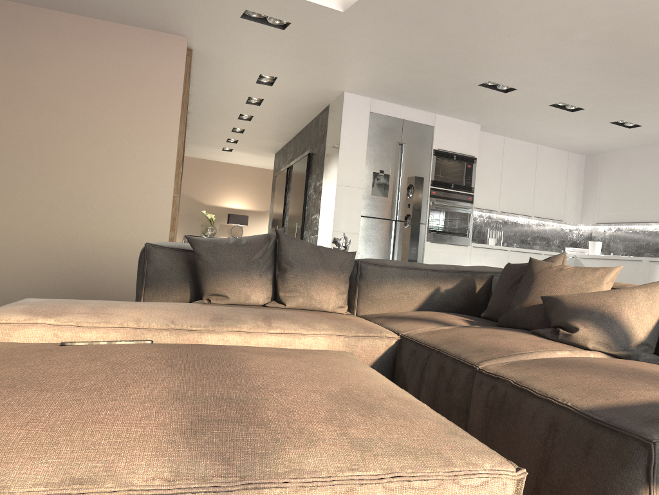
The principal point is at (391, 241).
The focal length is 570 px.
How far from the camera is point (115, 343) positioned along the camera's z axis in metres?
1.41

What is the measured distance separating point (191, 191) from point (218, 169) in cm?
74

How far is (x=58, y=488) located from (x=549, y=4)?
395 cm

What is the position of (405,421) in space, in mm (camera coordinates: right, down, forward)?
(24, 322, 1015)

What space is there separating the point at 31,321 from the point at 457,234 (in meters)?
5.50

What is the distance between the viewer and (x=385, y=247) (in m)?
6.50

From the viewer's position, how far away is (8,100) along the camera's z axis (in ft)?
14.8

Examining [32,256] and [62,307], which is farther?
[32,256]

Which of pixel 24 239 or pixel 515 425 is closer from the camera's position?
pixel 515 425

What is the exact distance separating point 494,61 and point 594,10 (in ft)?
3.93

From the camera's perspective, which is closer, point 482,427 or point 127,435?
point 127,435

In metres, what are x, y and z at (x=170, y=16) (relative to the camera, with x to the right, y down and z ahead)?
(-1.78, -1.81, 4.56)

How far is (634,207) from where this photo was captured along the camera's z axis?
301 inches

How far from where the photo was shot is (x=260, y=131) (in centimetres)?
872

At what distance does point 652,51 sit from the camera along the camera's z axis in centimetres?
446

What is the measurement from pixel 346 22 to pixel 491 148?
3.62 metres

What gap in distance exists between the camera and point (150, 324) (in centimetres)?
206

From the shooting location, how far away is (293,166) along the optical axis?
8.44 m

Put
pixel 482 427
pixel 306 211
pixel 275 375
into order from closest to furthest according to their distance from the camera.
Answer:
pixel 275 375 → pixel 482 427 → pixel 306 211

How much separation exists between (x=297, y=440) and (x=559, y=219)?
307 inches

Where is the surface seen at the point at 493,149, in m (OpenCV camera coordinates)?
(1.37, -1.23, 7.60)

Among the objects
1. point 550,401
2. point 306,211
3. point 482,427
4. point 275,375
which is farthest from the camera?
point 306,211

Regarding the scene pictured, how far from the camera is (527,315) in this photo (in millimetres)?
2432
